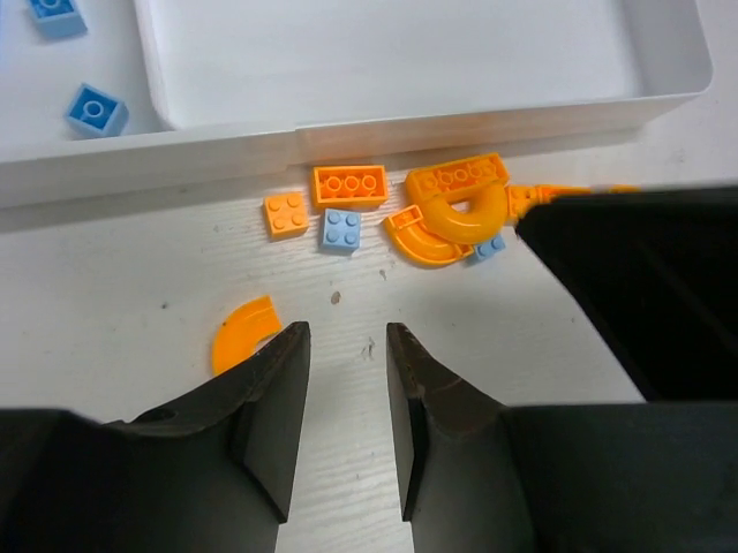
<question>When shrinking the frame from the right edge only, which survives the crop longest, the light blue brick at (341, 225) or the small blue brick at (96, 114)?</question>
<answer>The small blue brick</answer>
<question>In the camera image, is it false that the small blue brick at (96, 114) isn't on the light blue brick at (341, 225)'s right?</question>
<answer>No</answer>
